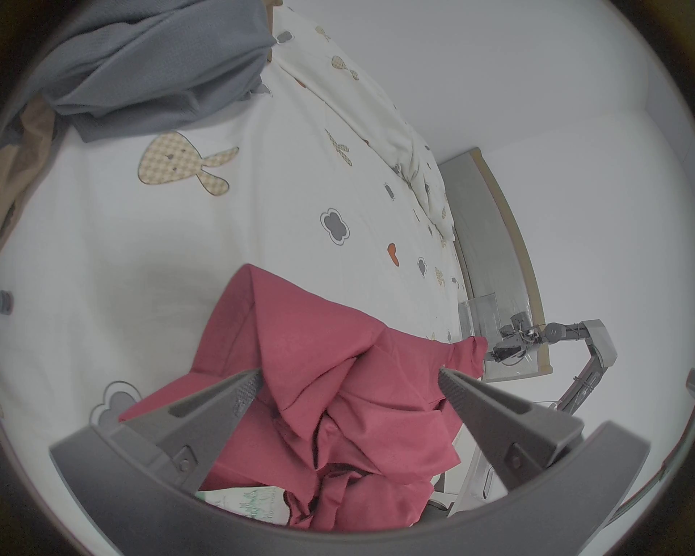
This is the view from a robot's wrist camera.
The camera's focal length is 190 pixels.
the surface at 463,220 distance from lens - 105.4 cm
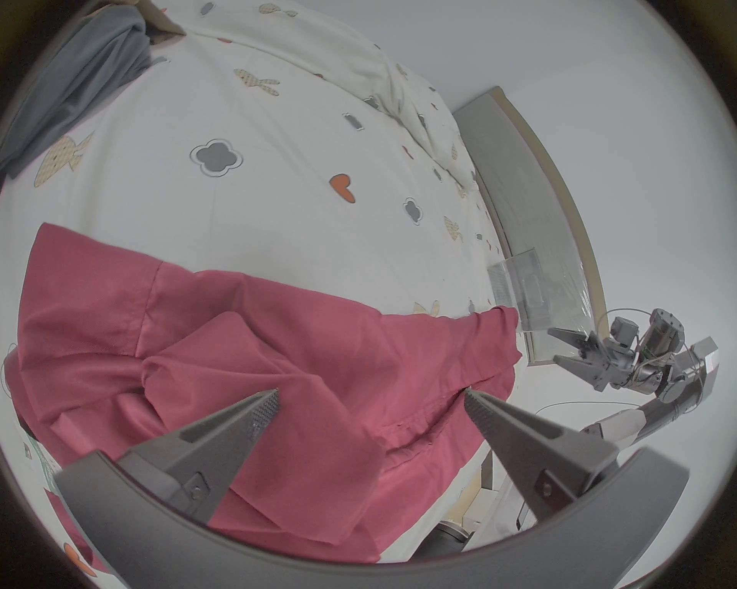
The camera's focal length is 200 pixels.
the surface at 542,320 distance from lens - 42.9 cm
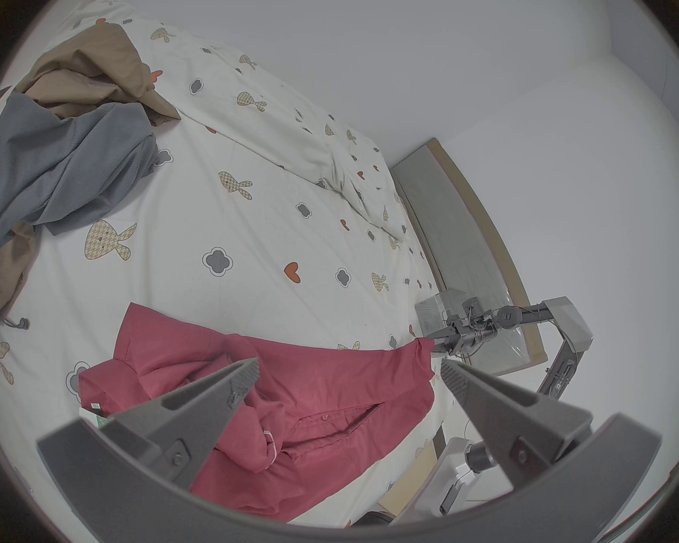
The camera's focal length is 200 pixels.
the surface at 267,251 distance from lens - 35.3 cm
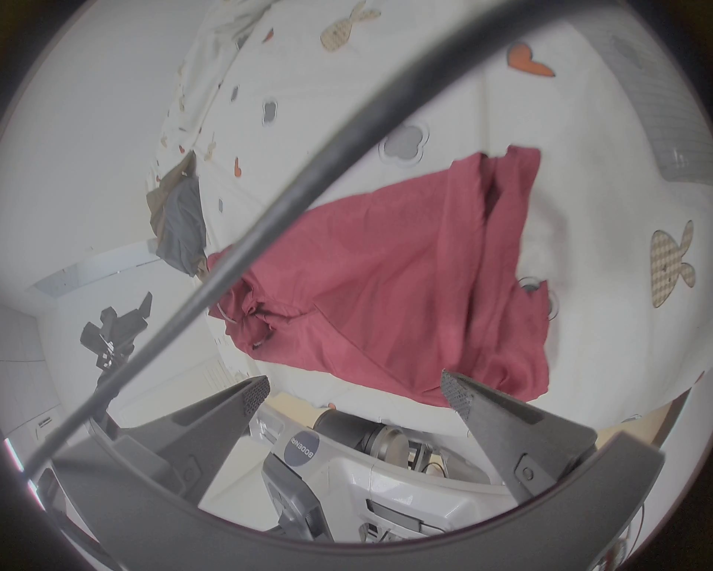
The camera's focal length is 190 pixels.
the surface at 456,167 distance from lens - 10.6 cm
